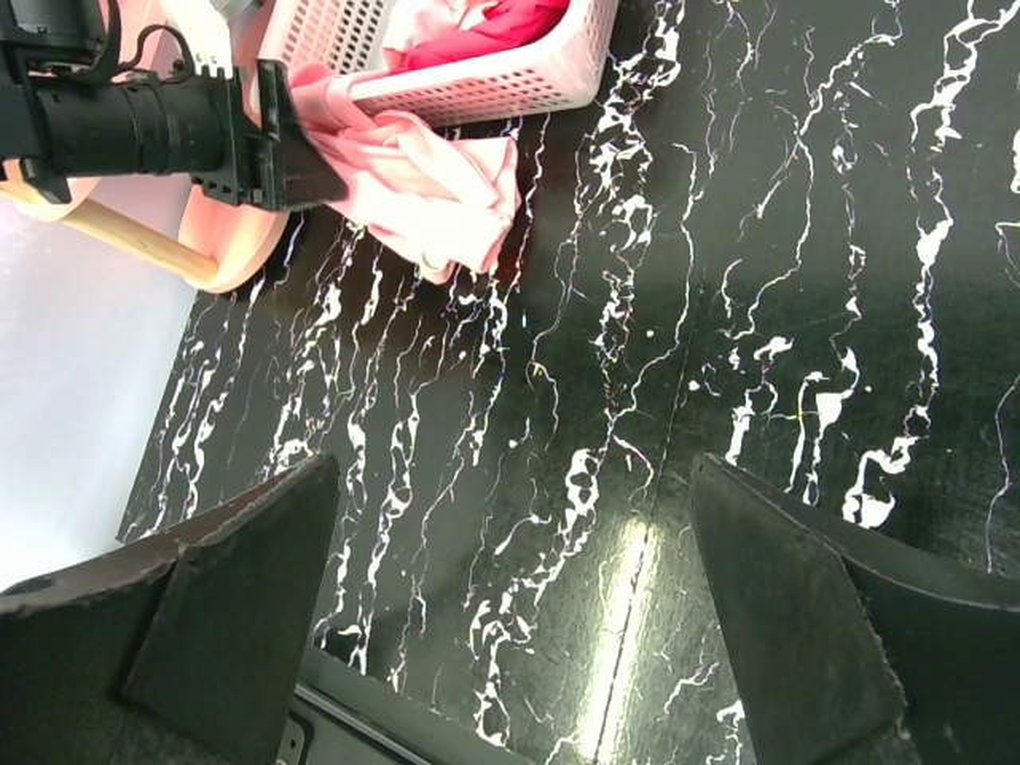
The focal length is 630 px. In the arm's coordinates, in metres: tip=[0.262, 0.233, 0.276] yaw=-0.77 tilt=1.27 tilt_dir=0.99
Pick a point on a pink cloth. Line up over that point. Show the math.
Pink cloth: pixel (440, 200)
Spot straight below the gripper: (750, 552)
Error right in the image ≈ -0.188 m
Error up in the image ≈ 0.276 m
Image right, in the arm's axes = (cos(yaw), sin(yaw)) = (cos(-0.77), sin(-0.77)) = (0.718, -0.696)
Image up, in the arm's axes = (-sin(yaw), cos(yaw)) = (0.696, 0.718)
Move = error right · image right + error up · image up = -0.188 · (0.718, -0.696) + 0.276 · (0.696, 0.718) = (0.057, 0.329) m
Goal = tip + move = (0.262, 0.233) + (0.057, 0.329) = (0.319, 0.562) m
Distance to move = √(0.057² + 0.329²) = 0.334 m
Already lined up (within 0.02 m)? 0.334 ≥ 0.02, so no
